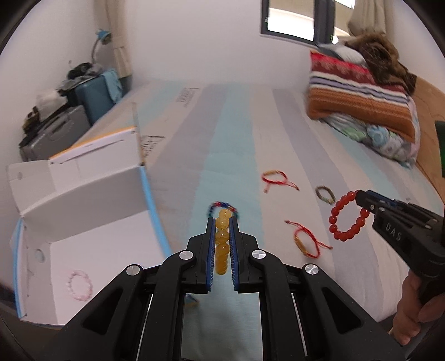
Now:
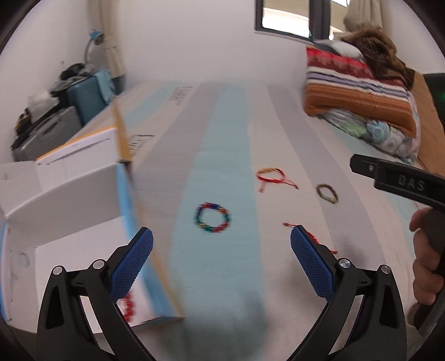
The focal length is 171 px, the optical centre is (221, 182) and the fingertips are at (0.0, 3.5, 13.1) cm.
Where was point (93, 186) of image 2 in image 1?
[115, 186]
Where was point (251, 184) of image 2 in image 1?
[256, 185]
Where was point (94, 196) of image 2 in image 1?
[116, 195]
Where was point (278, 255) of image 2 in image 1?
[280, 249]
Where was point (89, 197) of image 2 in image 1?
[111, 196]
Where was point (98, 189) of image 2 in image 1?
[120, 188]
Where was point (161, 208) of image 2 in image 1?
[176, 206]
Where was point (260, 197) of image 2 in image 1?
[265, 197]
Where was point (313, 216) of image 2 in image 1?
[312, 215]
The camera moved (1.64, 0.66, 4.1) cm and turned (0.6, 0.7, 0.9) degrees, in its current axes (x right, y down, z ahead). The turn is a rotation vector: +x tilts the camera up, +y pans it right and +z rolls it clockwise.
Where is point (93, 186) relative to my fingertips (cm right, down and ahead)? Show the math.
Same point in image 1: (115, 186)
Lens distortion: too large to triangulate
Depth ≈ 23.0 cm
Right of the camera ≈ -21.6 cm
Down from the camera ≈ 0.6 cm
Offset = (right, down, depth) - fingertips = (-21.6, 0.6, 23.0) - (0.0, 3.5, 13.1) = (-21.6, -2.9, 9.9) cm
Between the fingers? no
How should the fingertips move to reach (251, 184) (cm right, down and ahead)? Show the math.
Same point in image 1: (256, 185)
Lens distortion: small
Without the rotation = (256, 185) rotated by (-0.6, -0.7, -0.9) degrees = (254, 186)
Disparity in x = 254 - 251 = 3 px, too small to triangulate
Depth ≈ 37.8 cm
Right of the camera = (x - centre x) * depth / focal length = (251 - 221) * 37.8 / 171 = 6.6 cm
Down from the camera = (y - centre y) * depth / focal length = (184 - 182) * 37.8 / 171 = 0.4 cm
Offset = (right, down, depth) - fingertips = (6.6, 0.4, 37.8) - (0.0, 3.5, 13.1) = (6.6, -3.1, 24.7) cm
Between the fingers? no
